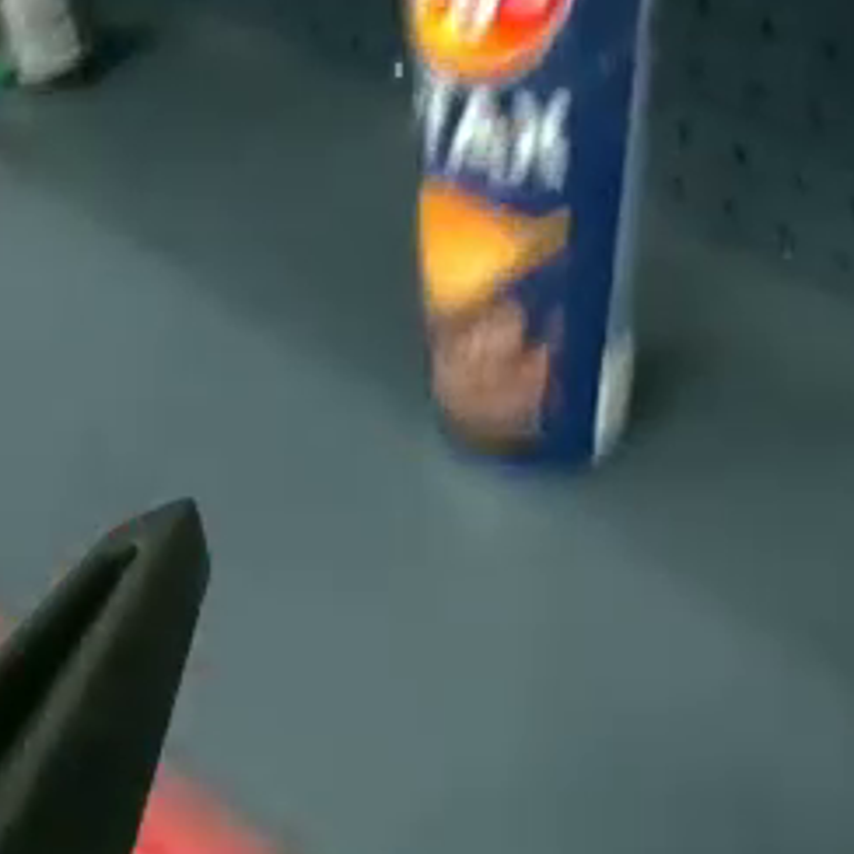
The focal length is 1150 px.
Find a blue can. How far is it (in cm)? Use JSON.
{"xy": [530, 19], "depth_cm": 22.6}
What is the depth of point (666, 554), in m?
0.339
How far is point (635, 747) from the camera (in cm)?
29.7
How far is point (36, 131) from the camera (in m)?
0.465
